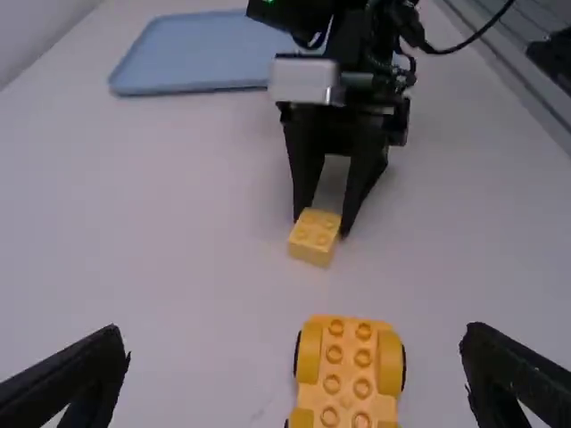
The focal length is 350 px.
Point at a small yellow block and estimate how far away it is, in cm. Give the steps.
Location: (312, 240)
Edge pixels: (306, 260), (322, 211)
Size in pixels = √((322 - 306)² + (260 - 211)²) = 52 px
True size ≈ 4.1 cm
Distance = focal length · true size / size in pixels = 350 · 4.1 / 52 = 27.6 cm
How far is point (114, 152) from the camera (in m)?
0.370
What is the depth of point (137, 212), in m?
0.307
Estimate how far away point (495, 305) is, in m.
0.235
